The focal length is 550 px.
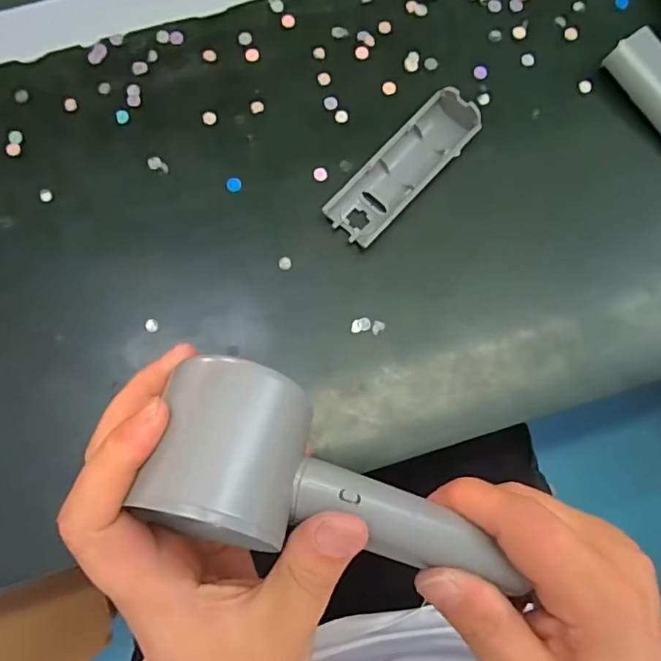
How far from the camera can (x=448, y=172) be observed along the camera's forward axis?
0.340m

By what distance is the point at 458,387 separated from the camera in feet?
1.005

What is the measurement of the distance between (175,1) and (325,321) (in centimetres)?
22.5

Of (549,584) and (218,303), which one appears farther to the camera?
(218,303)

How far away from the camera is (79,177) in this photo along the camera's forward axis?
33.1 centimetres

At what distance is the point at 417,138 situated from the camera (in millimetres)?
343

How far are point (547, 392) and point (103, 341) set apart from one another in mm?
250

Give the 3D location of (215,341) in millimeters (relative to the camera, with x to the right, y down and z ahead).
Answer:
(-65, 7, 310)

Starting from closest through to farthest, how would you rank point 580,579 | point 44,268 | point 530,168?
point 580,579
point 44,268
point 530,168

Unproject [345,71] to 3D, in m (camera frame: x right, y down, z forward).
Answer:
(0.009, -0.160, 0.356)

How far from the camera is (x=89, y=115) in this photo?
34.2cm

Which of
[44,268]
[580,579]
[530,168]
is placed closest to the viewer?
[580,579]

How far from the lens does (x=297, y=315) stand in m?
0.317

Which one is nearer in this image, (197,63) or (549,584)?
(549,584)

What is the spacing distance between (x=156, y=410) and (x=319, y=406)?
14.2cm

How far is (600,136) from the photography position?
13.95 inches

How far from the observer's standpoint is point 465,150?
34.6 cm

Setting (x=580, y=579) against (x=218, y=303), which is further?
(x=218, y=303)

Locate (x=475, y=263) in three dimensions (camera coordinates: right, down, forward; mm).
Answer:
(85, -39, 331)

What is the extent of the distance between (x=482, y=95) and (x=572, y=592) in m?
0.292

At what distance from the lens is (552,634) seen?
7.71 inches

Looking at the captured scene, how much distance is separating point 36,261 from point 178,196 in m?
0.091

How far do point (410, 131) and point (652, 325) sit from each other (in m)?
0.183
